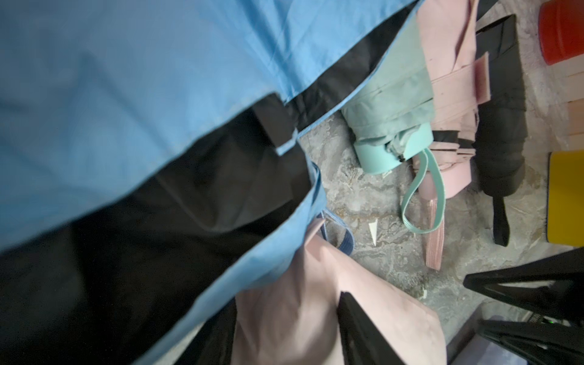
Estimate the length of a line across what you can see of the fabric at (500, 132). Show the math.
True span ≈ 22.6 cm
Edge pixels: (498, 243), (503, 18)
Span in the image = √((503 - 498)² + (243 - 18)²) = 225 px
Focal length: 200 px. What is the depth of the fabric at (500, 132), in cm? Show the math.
Distance from the camera = focal length × true span / span in the image = 200 × 22.6 / 225 = 20.1 cm
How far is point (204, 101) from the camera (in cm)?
4.1
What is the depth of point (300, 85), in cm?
9.5
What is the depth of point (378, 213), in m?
0.166
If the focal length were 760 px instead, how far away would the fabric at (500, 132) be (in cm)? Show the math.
Distance from the camera = focal length × true span / span in the image = 760 × 22.6 / 225 = 76.3 cm
